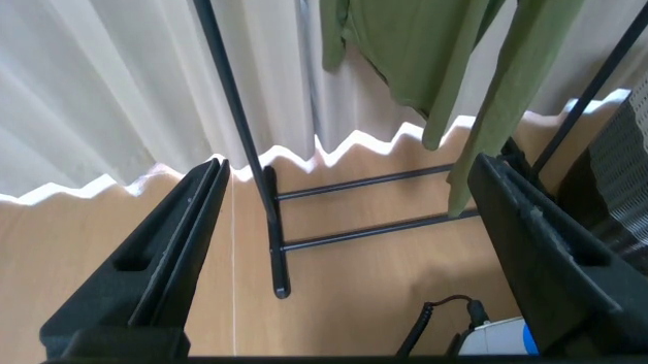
Depth check: is the spot at 489,267 in front of the spot at 338,190 from the camera's point of view?
(A) Yes
(B) No
Answer: A
Distance from the spot at 490,130 to the spot at 489,267?
(A) 53.8 cm
(B) 26.1 cm
Answer: A
From where this photo was taken, how far away is the spot at 214,339?
(A) 40.0 cm
(B) 19.8 cm
(C) 80.8 cm
(D) 9.8 cm
Answer: C
closest to cam between the spot at 490,130 and the spot at 89,233?
(A) the spot at 490,130
(B) the spot at 89,233
Answer: A
